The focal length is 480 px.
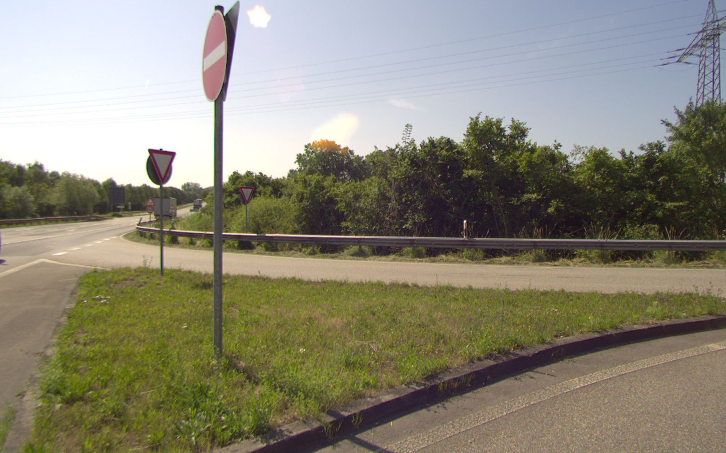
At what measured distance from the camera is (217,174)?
413 centimetres

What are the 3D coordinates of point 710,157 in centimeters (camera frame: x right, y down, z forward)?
(1869, -359, 2555)

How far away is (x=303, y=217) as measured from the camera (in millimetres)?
28194

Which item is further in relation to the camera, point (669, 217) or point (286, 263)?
point (669, 217)

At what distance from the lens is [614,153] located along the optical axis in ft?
73.4

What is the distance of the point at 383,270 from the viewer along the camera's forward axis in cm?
1304

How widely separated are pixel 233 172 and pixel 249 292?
1928 inches

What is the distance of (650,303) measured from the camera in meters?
7.49

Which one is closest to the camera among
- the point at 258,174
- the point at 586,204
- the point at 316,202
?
the point at 586,204

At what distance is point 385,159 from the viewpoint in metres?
24.6

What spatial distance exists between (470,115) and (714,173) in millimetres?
14375

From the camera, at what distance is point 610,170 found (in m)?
21.3

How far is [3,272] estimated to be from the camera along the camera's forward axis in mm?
11929

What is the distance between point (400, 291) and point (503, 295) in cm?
179

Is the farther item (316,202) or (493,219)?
(316,202)

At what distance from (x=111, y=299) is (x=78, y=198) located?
78328 millimetres

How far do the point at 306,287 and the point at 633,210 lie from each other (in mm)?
20400

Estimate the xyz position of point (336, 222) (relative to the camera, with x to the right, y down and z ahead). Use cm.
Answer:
(-150, -23, 2746)

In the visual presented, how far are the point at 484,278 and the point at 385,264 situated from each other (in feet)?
12.8

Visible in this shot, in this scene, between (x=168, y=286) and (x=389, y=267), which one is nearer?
(x=168, y=286)

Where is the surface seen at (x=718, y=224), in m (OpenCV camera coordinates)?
(18.68, -0.09, 25.09)

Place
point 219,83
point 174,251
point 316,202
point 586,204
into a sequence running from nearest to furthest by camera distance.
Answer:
point 219,83, point 174,251, point 586,204, point 316,202

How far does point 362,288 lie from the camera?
29.2 feet
